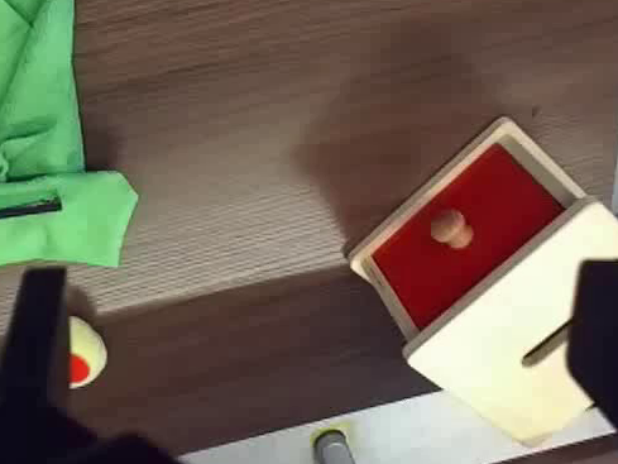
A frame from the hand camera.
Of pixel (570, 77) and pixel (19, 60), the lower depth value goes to pixel (19, 60).
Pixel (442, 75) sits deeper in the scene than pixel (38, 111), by eleven centimetres.
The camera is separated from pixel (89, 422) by seventy centimetres.
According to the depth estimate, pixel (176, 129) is fifty-seven centimetres from the camera.
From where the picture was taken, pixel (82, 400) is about sixty-eight centimetres away.
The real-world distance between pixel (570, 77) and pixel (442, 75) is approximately nine centimetres.
